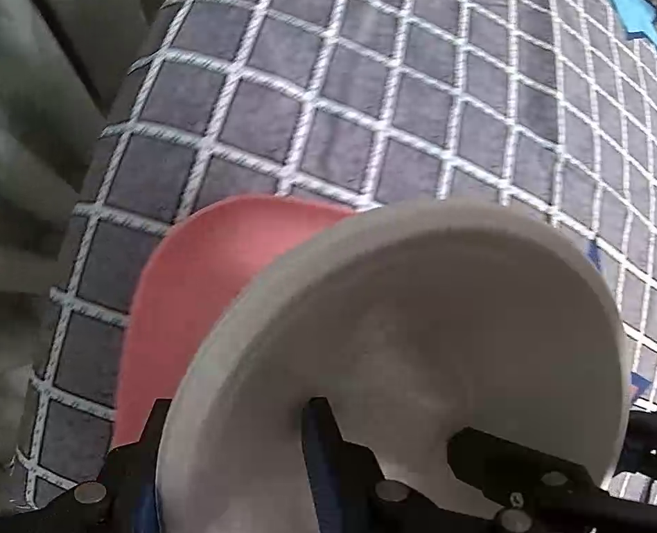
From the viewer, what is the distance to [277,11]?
287 millimetres

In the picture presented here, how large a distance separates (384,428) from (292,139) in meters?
0.205

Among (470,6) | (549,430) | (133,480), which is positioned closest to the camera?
(133,480)

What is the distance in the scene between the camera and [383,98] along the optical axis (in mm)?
307

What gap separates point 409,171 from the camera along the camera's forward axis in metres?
0.304

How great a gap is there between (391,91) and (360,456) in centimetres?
28.3

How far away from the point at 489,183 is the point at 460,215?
0.251 m

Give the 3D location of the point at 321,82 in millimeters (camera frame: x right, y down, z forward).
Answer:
(0, -135, 293)

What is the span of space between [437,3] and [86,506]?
440mm

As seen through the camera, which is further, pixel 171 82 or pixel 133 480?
pixel 171 82

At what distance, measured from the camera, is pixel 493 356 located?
136mm

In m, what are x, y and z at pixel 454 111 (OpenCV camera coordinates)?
(0.108, -0.127, 0.325)

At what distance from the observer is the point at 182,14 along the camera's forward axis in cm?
26.7

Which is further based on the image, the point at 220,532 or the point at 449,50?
the point at 449,50

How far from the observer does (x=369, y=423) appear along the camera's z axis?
0.138m

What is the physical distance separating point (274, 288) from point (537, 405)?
0.106 m

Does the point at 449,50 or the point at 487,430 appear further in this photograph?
the point at 449,50

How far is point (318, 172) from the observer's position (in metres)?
0.284

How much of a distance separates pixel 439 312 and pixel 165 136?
213 millimetres

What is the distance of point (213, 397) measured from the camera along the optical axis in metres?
0.085

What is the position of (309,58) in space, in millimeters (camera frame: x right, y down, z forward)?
(-8, -156, 292)

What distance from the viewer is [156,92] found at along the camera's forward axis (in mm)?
257

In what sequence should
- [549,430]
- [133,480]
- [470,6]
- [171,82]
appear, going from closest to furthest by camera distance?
[133,480] < [549,430] < [171,82] < [470,6]
